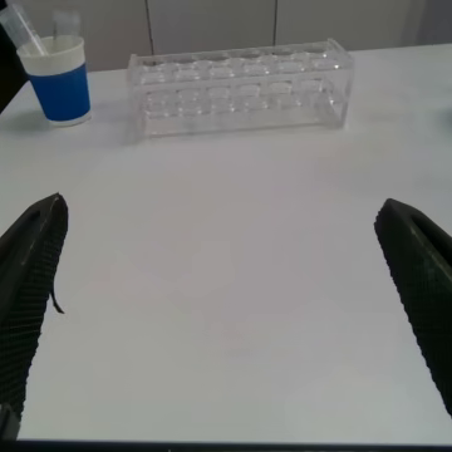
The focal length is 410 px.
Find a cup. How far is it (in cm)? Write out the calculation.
Location: (55, 69)
Endpoints: (49, 38), (58, 126)
Size in pixels = √((58 − 49)² + (126 − 38)²) = 88 px
Real size ≈ 10.8 cm
Distance from the camera = focal length × real size ÷ size in pixels = 410 × 10.8 ÷ 88 = 50.3 cm
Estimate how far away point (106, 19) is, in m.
1.196
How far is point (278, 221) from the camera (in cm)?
34.4
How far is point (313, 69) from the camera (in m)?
0.426
